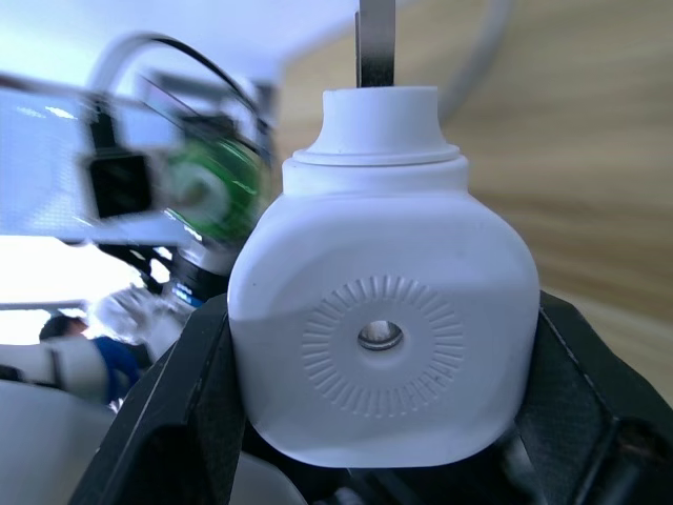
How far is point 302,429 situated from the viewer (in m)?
0.080

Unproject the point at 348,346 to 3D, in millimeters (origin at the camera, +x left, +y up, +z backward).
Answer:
(-2, -17, -78)

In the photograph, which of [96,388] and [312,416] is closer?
[312,416]

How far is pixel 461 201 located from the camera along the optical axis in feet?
0.229

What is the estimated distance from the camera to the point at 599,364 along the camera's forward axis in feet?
0.207

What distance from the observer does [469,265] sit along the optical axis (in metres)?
0.070

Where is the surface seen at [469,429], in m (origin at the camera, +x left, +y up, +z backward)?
(-0.026, -0.034, -0.080)

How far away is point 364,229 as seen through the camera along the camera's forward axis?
0.069 meters

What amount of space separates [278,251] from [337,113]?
0.027m

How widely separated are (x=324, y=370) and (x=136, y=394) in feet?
0.109

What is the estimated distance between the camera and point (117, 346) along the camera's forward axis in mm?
372

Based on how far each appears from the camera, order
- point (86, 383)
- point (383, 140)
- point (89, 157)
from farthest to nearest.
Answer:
point (86, 383) → point (89, 157) → point (383, 140)

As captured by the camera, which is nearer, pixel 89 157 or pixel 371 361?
pixel 371 361

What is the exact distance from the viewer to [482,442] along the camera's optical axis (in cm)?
8.1

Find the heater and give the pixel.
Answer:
[384, 325]

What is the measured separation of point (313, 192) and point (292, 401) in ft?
0.132

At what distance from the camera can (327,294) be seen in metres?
0.072

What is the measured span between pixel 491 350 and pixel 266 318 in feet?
0.136
